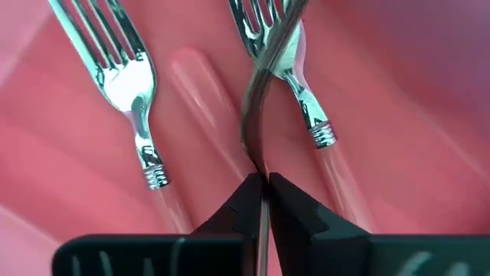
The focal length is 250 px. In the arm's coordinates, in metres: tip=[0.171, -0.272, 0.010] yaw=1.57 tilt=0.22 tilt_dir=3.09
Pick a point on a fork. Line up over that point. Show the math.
Fork: at (251, 115)
Where the gripper would land: (265, 174)
Error right in the picture: about -0.007 m
Error up in the picture: about 0.029 m
Picture right, in the arm's axes = (cos(yaw), sin(yaw)) = (cos(1.57), sin(1.57)) = (0.001, 1.000)
Picture up, in the arm's axes = (-sin(yaw), cos(yaw)) = (-1.000, 0.001)
Move = error right * picture right + error up * picture up = -0.007 * (0.001, 1.000) + 0.029 * (-1.000, 0.001) = (-0.029, -0.007) m
Goal = tip + move = (0.171, -0.272) + (-0.029, -0.007) = (0.142, -0.279) m
Length of the move = sqrt((-0.029)^2 + (-0.007)^2) = 0.030 m
Lined up before moving (within 0.02 m)? 0.030 >= 0.02, so no
